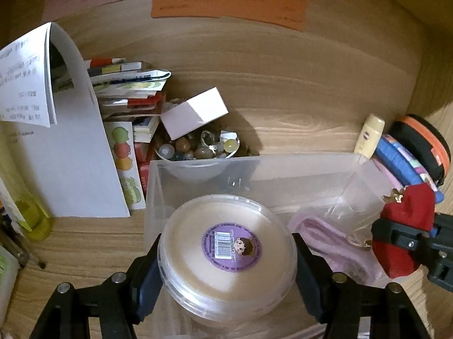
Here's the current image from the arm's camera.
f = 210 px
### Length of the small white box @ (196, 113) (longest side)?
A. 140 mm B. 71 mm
B

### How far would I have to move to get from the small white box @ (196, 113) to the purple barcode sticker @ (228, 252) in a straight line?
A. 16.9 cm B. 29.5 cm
A

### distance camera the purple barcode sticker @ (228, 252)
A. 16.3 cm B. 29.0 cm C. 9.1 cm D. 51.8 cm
C

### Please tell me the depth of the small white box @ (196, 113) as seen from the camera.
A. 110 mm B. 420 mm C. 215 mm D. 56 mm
C

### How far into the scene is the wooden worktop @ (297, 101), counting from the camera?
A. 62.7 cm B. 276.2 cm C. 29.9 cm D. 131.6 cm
C

